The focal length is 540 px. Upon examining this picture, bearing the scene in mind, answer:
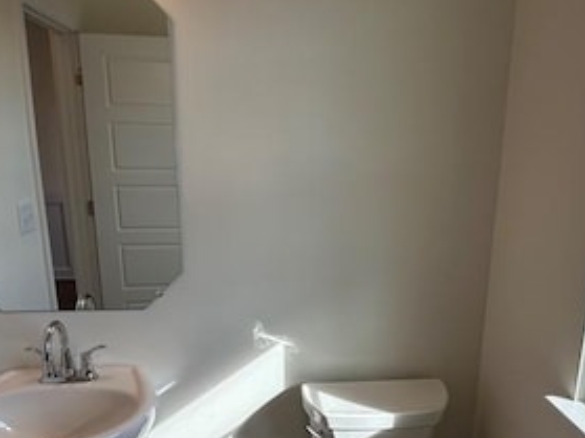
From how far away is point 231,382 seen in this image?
1646 mm

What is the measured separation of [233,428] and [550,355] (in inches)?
38.6

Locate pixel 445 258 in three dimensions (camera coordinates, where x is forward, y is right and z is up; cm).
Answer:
(163, 48, -13)

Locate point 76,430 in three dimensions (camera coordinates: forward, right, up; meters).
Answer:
(1.50, -0.58, -0.59)

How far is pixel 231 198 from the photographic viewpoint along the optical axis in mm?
1570

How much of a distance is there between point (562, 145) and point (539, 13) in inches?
14.6

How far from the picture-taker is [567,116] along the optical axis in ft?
4.13

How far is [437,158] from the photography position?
1.58 meters

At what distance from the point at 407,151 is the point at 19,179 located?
42.3 inches

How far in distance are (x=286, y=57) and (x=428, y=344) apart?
3.13ft

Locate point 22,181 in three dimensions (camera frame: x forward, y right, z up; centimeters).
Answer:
(160, -72, 8)

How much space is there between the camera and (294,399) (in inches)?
65.6

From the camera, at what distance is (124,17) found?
153cm

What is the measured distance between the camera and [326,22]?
1521 millimetres

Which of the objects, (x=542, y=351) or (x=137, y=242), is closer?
(x=542, y=351)

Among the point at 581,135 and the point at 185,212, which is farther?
the point at 185,212

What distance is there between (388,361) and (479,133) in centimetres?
75

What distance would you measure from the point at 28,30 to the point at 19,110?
8.0 inches

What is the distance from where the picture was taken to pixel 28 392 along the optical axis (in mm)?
1496

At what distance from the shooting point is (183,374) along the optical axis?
1634 millimetres

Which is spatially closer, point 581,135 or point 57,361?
point 581,135
